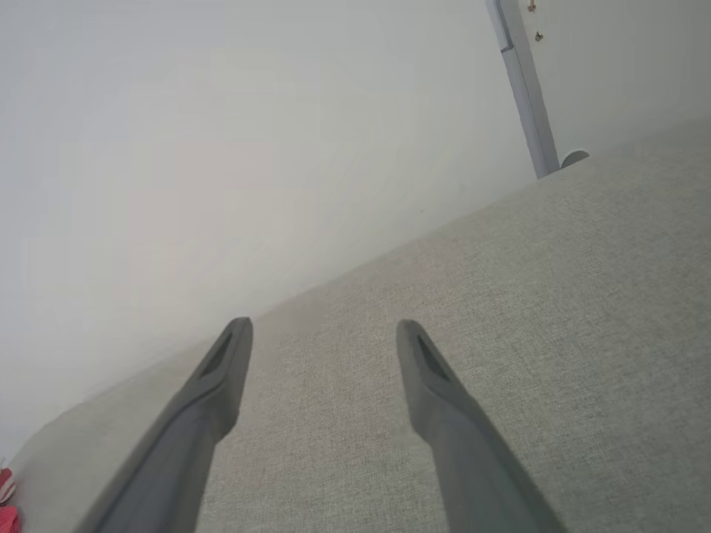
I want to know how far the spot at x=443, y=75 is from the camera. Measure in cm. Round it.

47

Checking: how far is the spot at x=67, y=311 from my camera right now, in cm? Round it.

61

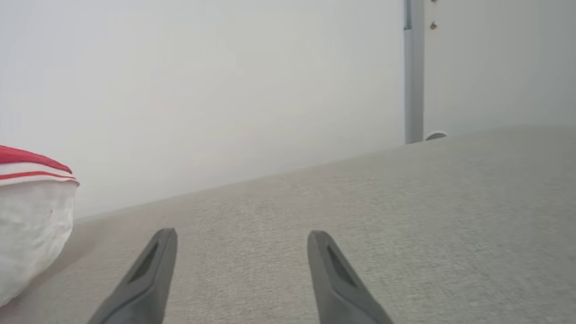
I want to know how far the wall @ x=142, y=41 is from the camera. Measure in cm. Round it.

45

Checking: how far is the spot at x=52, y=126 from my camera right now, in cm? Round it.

47

